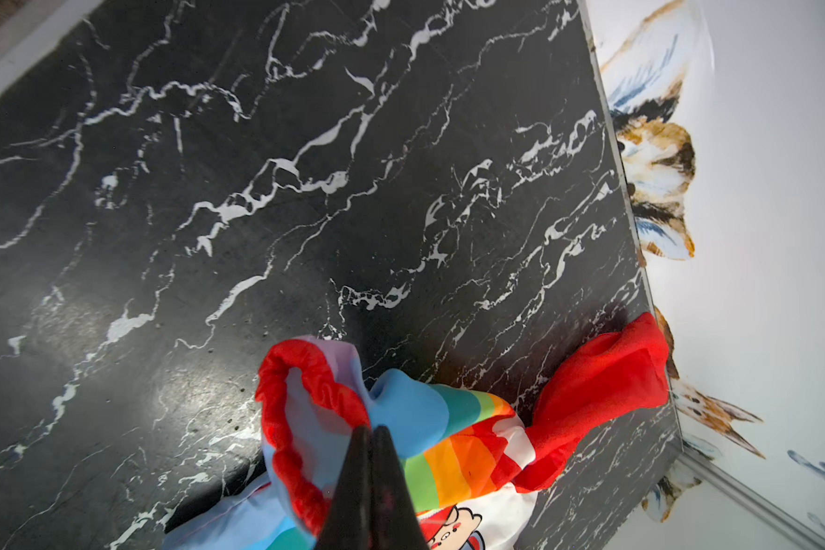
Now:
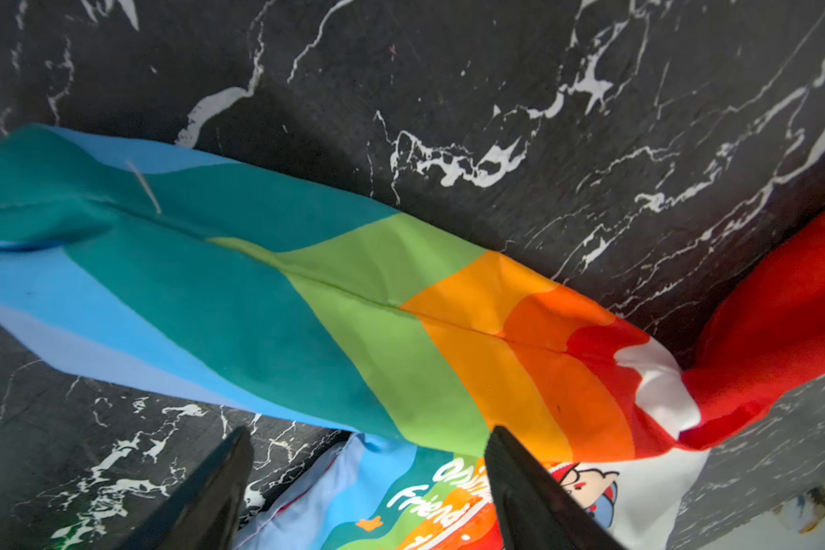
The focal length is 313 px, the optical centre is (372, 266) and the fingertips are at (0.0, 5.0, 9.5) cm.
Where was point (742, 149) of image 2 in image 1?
[521, 274]
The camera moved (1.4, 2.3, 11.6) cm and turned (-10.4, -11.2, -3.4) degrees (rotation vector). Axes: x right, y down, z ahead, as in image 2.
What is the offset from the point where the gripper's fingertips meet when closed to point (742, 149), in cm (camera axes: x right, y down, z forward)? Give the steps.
Same point in image 1: (521, 274)
Lens distortion: small
With the camera's turn undone = (521, 274) rotated by (10.4, 11.2, 3.4) degrees = (608, 226)
Shift in x = 608 − 742 = -134 px
Pixels from centre = 608 − 372 = 236 px
Depth = (focal length × move right − pixels from centre × move ahead) ÷ shift = (313 × 1.4 − 236 × 11.6) ÷ (-134) = (438.2 − 2737.6) ÷ (-134) = -2299.4 ÷ (-134) = 17.2 cm
Right of the camera ≈ 20.4 cm
Down from the camera ≈ -6.1 cm
Offset = (right, down, depth) − fingertips = (20.4, -6.1, 17.2) − (0.0, 5.0, 9.5) = (20.4, -11.1, 7.7) cm
Between the fingers? no
